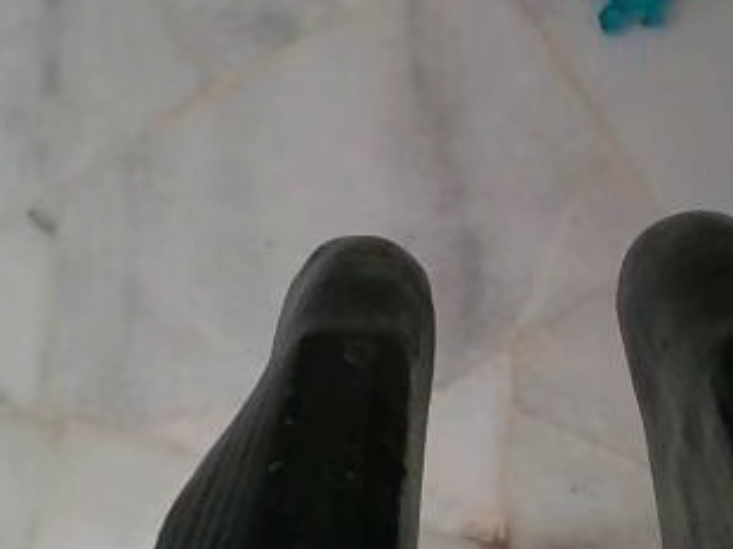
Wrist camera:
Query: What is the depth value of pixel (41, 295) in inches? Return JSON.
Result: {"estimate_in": 34.0}
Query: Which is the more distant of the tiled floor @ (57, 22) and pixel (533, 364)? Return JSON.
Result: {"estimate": "tiled floor @ (57, 22)"}
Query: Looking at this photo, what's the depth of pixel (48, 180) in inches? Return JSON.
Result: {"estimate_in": 34.5}
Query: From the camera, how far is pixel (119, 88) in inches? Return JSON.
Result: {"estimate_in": 34.1}
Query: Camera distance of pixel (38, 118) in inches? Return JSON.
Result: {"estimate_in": 35.0}
